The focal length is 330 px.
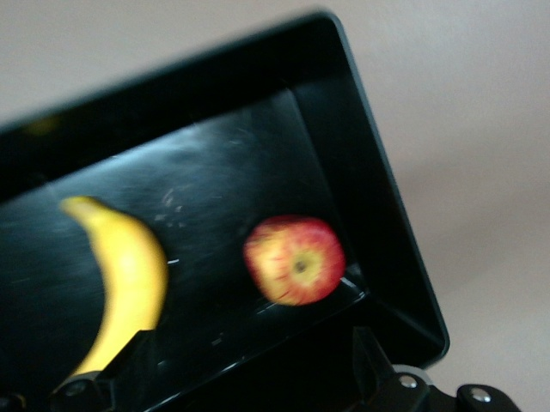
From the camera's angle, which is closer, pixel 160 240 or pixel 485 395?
pixel 485 395

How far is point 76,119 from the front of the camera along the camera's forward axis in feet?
0.589

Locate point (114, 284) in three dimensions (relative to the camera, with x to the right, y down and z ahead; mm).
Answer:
(-119, 55, 241)

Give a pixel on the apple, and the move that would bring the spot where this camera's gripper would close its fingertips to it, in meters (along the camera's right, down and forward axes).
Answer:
(295, 260), offset (0.023, -0.026, 0.072)

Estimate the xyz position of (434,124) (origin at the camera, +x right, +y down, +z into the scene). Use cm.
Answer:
(15.3, -8.4, 32.3)

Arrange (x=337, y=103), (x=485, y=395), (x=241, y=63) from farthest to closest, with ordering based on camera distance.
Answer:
1. (x=337, y=103)
2. (x=241, y=63)
3. (x=485, y=395)

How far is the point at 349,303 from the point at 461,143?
19.5 cm

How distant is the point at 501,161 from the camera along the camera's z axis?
345 millimetres

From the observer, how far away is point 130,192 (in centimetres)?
26.6

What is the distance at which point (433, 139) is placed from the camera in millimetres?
325

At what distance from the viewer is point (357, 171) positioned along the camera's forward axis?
25.0 cm

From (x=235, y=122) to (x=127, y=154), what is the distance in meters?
0.090

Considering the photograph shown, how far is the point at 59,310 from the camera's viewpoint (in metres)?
0.265

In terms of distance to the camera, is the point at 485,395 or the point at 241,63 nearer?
the point at 485,395

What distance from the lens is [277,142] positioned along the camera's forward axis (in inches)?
11.35

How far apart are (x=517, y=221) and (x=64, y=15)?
463 mm

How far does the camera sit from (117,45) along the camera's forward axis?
0.837 ft

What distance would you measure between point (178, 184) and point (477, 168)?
0.295 meters
